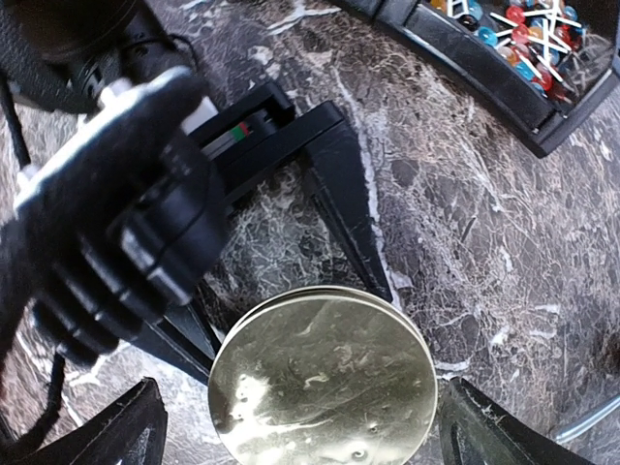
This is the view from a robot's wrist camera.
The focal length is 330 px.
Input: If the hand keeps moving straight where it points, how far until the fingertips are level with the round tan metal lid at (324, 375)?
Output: 1.0 cm in the pointing direction.
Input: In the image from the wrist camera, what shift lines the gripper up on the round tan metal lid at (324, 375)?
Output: 0.7 cm right and 0.1 cm up, then it's aligned.
